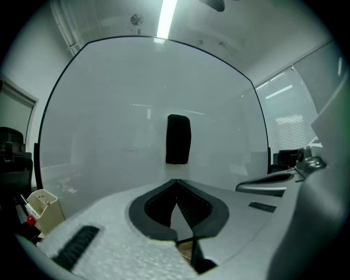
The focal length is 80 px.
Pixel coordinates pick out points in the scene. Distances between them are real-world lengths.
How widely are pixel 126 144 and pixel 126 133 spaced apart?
0.02m

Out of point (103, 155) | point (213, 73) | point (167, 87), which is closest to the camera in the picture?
point (103, 155)

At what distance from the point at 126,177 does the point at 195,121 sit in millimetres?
217

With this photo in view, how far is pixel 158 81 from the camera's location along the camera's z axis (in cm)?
21.3

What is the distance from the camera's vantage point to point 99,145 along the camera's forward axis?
5.75 inches

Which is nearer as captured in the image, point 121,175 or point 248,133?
point 121,175

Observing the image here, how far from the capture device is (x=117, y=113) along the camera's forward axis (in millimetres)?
167

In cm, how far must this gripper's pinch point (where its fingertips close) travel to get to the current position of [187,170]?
8.7

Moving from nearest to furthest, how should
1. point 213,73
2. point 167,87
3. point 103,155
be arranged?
point 103,155 < point 167,87 < point 213,73

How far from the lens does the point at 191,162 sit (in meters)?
0.20

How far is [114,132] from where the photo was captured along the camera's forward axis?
0.16 metres

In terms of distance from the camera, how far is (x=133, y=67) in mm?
200

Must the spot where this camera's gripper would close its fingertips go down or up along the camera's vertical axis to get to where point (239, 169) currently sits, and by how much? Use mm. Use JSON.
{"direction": "down", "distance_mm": 54}

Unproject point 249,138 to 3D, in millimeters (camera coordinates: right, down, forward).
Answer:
(326, -6, 293)

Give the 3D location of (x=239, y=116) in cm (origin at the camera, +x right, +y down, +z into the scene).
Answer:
(26.9, -9.8, 29.0)

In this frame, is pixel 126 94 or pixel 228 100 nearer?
pixel 126 94

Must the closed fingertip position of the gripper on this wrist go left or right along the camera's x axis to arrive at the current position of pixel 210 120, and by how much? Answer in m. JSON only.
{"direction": "right", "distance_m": 0.100}

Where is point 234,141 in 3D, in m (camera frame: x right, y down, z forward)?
(0.209, 0.009, 0.256)

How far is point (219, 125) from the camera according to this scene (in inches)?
9.57

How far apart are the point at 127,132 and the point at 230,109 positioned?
13.78 inches

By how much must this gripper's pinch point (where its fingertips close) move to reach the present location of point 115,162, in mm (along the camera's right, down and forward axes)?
(-136, -4, 42)

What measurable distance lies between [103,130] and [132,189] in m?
0.15

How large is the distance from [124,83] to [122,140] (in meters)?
0.16

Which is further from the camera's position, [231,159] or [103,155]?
[231,159]

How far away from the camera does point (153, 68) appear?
0.710 ft

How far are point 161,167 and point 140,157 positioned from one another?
51mm

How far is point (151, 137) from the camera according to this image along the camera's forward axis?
7.14 inches
